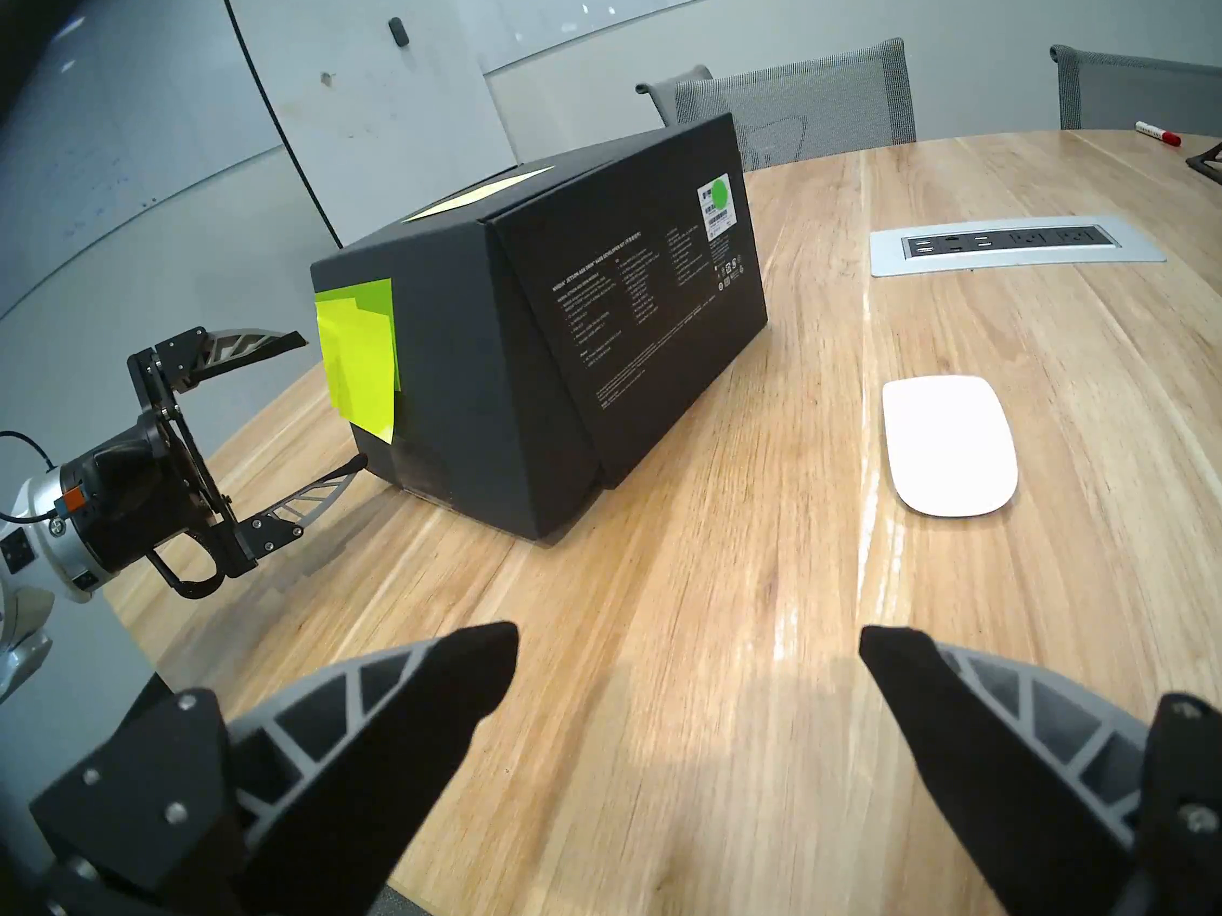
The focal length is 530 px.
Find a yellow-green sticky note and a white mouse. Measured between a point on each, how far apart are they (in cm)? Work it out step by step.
Yellow-green sticky note: pixel (353, 317), depth ≈ 30.6 cm
White mouse: pixel (950, 448), depth ≈ 24.9 cm
Offset in the image plane ≈ 34.6 cm
Depth offset = 30.6 − 24.9 = 5.7 cm
Distance = √(offset in the image plane² + depth offset²) = √(34.6² + 5.7²) = 35.1 cm
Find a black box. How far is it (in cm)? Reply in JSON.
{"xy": [570, 306], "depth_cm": 25.3}
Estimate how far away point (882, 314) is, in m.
0.385
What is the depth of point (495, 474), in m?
0.270
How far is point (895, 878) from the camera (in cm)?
13.6
